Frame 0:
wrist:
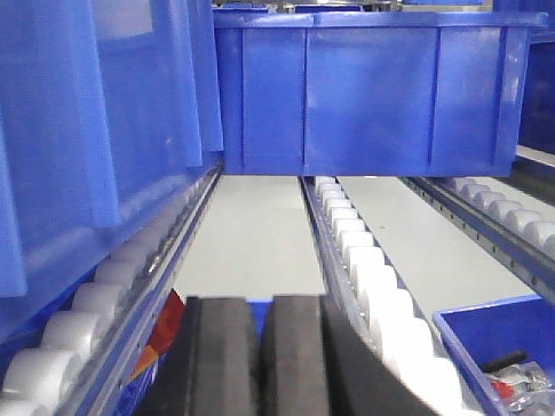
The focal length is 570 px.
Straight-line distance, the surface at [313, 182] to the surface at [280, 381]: 22.4 inches.
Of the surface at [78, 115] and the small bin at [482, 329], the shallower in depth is the surface at [78, 115].
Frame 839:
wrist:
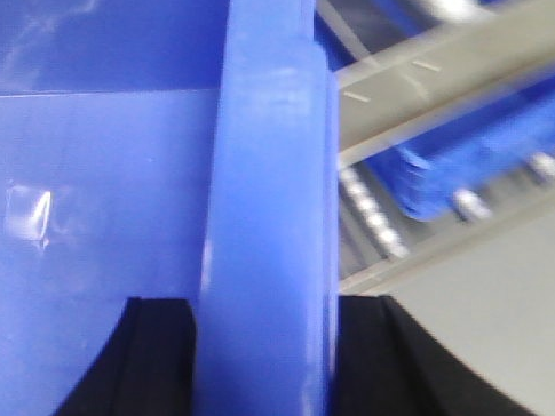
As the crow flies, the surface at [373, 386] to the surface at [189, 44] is 8.6 inches.
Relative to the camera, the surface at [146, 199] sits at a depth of 11.3 inches.
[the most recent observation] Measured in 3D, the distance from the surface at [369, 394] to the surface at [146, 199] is 8.6 inches.
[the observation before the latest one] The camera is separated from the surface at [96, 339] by 11.1 inches.
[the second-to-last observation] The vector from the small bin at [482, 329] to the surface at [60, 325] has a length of 38.3 inches.
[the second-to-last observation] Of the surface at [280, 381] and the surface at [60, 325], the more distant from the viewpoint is the surface at [60, 325].
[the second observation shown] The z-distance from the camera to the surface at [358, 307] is 4.1 inches.
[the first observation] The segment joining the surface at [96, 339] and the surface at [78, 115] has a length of 4.7 inches.
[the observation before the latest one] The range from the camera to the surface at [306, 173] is 25.0 inches.
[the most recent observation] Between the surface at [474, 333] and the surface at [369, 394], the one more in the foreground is the surface at [369, 394].
